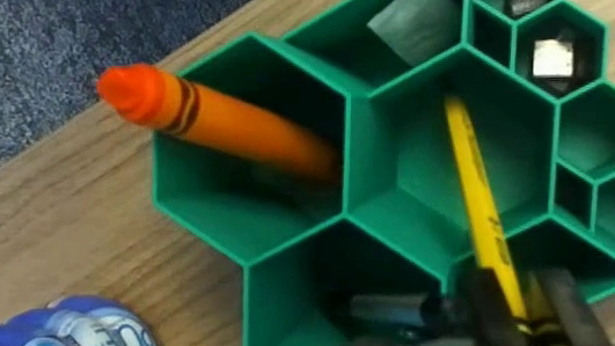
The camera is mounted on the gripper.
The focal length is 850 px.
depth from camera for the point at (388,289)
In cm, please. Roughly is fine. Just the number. 29
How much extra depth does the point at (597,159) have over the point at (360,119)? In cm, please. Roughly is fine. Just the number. 4
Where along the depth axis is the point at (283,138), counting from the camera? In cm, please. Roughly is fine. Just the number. 24
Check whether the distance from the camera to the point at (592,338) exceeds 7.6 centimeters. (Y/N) Y.
